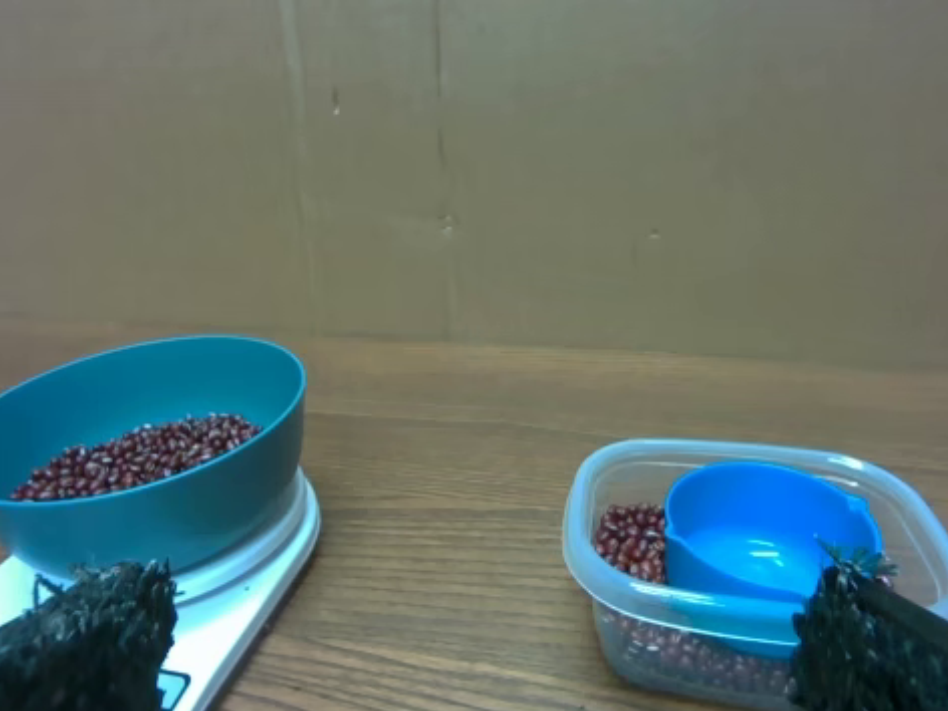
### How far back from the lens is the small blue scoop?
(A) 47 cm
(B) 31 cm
B

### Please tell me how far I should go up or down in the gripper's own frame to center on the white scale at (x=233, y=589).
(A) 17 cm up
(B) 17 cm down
B

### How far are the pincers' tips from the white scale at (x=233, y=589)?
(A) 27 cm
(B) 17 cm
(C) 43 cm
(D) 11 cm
A

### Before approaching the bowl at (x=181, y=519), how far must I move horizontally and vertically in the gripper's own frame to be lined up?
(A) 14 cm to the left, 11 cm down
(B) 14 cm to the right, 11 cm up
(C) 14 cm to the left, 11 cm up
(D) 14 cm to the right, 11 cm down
A

